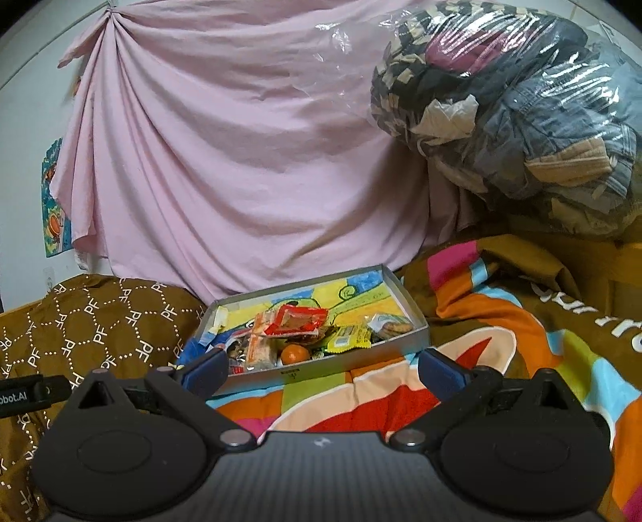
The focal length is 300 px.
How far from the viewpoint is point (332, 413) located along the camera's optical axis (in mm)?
317

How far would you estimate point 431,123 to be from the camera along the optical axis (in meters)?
0.370

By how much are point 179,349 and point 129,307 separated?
0.123 meters

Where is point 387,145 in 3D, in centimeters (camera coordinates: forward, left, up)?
(57.3, -13.4, 28.2)

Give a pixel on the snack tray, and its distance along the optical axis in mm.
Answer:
[321, 368], 357 mm

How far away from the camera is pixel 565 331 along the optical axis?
0.782 feet

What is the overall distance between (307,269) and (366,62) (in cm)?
43.0

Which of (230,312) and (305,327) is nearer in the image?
(305,327)

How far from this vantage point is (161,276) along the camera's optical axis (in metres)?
0.579

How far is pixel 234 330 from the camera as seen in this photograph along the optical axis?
526mm

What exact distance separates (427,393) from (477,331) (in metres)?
0.091

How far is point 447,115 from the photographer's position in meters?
0.342

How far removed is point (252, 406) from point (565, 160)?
0.492m

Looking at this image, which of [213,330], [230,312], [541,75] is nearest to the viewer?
[541,75]

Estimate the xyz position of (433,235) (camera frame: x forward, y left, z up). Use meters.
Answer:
(0.585, -0.227, 0.091)

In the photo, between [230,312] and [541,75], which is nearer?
[541,75]

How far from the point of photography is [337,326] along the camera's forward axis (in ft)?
1.483

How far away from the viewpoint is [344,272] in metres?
0.584
